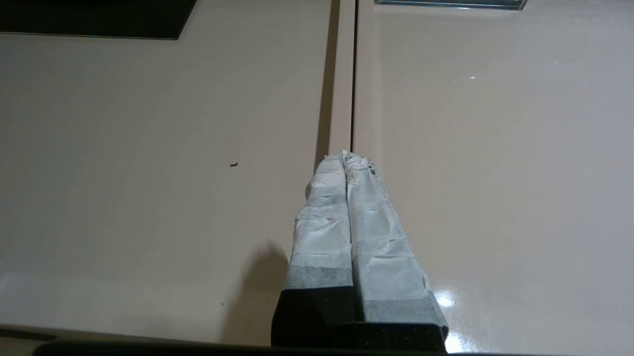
The z-distance from the camera to the spot at x=407, y=221 is 22.7 centimetres.
Straight-line distance, the spot at x=65, y=220 to the spot at x=178, y=199: 8.3 centimetres.
In terms of distance to the camera, between the spot at x=13, y=110 and the spot at x=178, y=199 the larger belongs to the spot at x=13, y=110.
